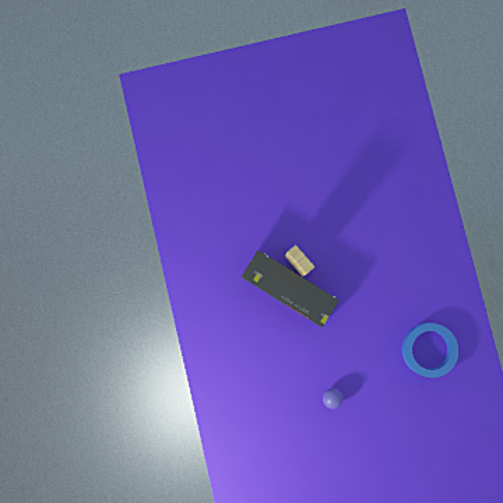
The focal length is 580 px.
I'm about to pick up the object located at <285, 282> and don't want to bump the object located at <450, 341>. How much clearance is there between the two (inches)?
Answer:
6.1
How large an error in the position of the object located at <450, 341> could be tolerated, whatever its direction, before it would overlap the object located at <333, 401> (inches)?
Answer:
5.6
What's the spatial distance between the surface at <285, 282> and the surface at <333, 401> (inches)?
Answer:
9.6
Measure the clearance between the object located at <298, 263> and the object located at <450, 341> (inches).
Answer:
9.1
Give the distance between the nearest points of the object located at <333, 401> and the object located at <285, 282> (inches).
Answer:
4.7
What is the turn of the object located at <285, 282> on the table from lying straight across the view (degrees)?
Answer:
32
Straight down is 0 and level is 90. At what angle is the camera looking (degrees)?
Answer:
5
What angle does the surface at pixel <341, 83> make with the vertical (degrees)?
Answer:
90
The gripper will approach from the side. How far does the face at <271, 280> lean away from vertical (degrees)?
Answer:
90
